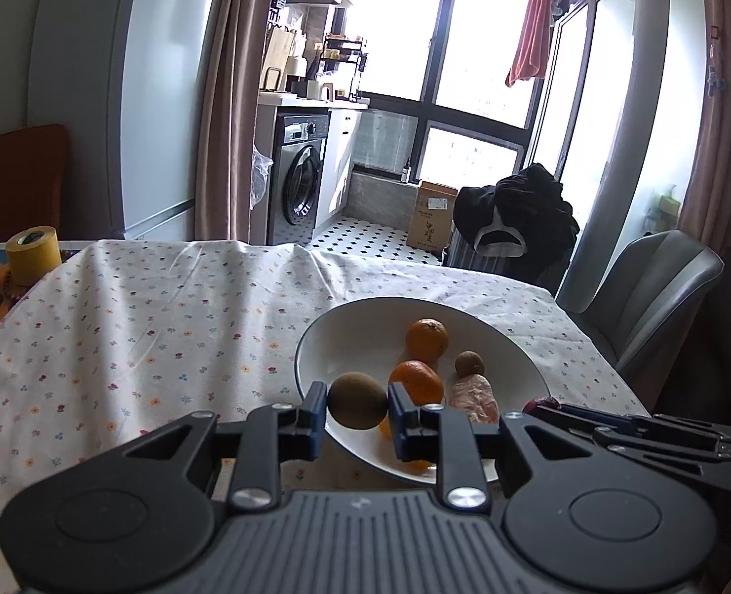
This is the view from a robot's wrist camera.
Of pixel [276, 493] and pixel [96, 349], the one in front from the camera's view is pixel [276, 493].
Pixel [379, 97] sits 250cm from the camera.
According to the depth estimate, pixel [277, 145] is 148cm from the camera.
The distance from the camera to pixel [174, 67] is 76cm.
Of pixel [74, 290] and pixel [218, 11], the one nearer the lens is pixel [74, 290].
